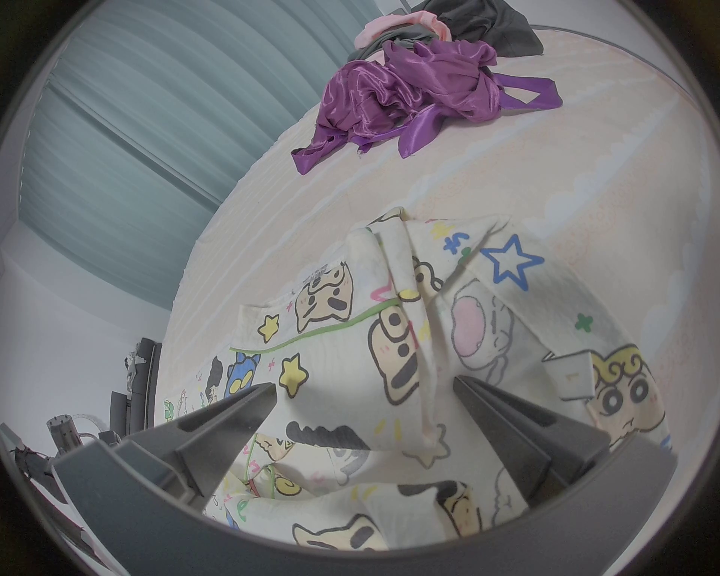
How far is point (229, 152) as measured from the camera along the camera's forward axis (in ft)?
3.172

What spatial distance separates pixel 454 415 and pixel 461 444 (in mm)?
13

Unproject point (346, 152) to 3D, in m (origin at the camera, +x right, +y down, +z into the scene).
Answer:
(-0.017, -0.177, 0.222)

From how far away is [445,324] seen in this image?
0.283 ft

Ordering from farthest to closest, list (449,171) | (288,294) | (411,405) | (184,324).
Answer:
(184,324), (288,294), (449,171), (411,405)

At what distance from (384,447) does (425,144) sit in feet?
0.694

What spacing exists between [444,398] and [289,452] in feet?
0.346

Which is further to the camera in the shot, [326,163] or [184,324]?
[184,324]

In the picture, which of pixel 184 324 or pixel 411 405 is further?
pixel 184 324

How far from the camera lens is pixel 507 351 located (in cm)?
6.6

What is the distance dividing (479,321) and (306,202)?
0.218 meters

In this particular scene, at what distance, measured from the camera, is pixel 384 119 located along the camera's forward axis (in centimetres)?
16.7

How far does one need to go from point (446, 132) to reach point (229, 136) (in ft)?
4.740

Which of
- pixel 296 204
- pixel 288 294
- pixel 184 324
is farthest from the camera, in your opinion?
pixel 184 324

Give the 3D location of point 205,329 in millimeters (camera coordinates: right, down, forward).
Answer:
(-260, 68, 273)

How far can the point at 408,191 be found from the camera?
5.17 inches

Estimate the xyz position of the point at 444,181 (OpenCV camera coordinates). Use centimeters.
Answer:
(5.8, -7.3, 11.6)

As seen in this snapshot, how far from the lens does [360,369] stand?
78mm

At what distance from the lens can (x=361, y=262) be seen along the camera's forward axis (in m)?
0.091

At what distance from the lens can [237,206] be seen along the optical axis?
0.533m

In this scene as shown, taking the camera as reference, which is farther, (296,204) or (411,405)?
(296,204)

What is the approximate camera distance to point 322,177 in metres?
0.227

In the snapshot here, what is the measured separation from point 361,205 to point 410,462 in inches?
6.81
